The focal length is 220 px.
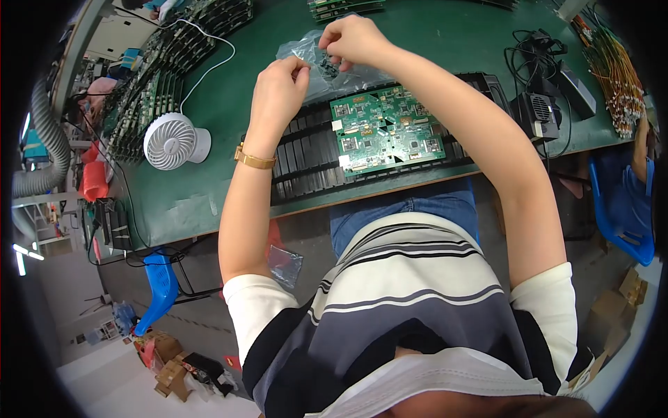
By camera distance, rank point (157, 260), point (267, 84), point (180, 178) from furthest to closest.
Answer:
point (157, 260), point (180, 178), point (267, 84)

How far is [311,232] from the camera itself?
3.818 ft

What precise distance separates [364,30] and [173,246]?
1.299 m

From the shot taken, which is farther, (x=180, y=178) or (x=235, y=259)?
(x=180, y=178)

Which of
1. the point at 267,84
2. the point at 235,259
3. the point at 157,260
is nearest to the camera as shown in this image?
the point at 267,84

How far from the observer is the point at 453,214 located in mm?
406

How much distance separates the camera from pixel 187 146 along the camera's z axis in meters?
0.328

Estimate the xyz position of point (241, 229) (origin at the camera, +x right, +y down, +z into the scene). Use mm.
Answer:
(-128, 29, 250)

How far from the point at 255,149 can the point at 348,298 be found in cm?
21.2

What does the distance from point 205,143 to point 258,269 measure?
0.289 metres

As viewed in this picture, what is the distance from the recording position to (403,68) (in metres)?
0.186

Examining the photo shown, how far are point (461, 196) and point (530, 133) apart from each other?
0.733 feet

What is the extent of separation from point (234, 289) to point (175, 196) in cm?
36.4

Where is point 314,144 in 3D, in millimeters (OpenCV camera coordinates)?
(-44, -102, 336)

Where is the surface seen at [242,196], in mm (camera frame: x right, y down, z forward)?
(-119, -14, 239)

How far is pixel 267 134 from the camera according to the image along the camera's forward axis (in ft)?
0.715

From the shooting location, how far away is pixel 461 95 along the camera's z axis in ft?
0.548

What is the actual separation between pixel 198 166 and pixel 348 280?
1.326 feet

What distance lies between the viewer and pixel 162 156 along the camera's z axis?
0.289 meters

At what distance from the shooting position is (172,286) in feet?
2.855

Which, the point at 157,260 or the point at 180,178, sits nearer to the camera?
the point at 180,178

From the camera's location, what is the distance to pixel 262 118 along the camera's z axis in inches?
8.37
